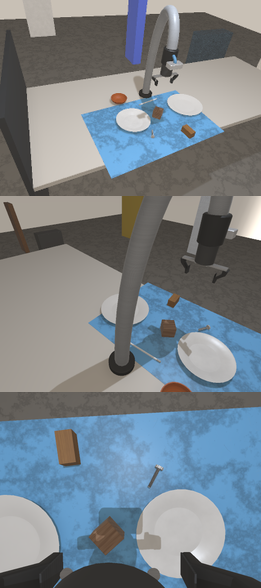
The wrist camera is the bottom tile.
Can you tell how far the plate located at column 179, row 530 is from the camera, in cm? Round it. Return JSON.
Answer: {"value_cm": 38}
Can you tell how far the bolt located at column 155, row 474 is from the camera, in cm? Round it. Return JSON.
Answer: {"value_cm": 37}
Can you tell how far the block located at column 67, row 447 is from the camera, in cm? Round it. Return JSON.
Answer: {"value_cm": 34}
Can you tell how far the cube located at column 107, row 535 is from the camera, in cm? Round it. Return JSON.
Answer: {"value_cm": 33}
